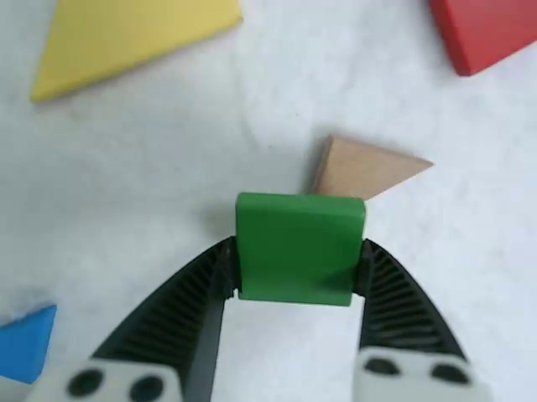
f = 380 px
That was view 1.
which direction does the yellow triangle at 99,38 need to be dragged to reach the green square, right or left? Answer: Right.
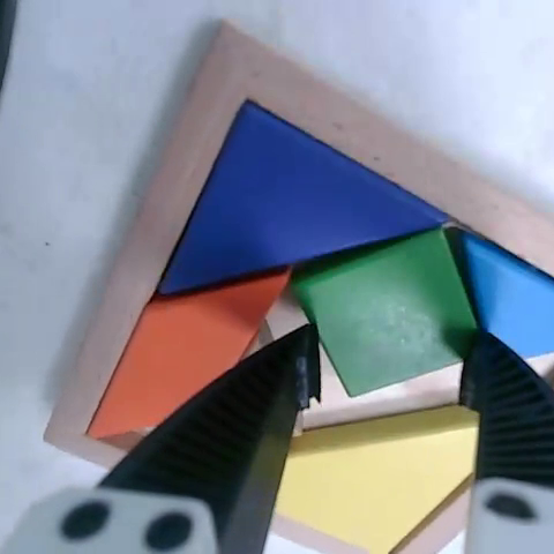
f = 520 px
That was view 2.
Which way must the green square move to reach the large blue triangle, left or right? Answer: Left.
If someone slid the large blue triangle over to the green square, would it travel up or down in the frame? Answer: Down.
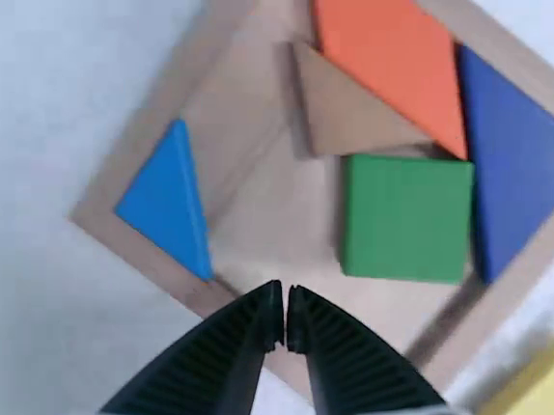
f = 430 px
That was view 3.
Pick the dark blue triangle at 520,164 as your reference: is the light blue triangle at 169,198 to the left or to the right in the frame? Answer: Left.
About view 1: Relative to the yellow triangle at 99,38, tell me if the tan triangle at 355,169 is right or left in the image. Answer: Right.
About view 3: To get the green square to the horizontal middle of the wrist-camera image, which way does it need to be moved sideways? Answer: Left.
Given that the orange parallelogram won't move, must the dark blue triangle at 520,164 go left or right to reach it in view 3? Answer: Left.
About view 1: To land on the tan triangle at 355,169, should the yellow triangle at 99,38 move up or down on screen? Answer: Down.
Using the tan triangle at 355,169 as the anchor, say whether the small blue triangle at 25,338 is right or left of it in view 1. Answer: Left.
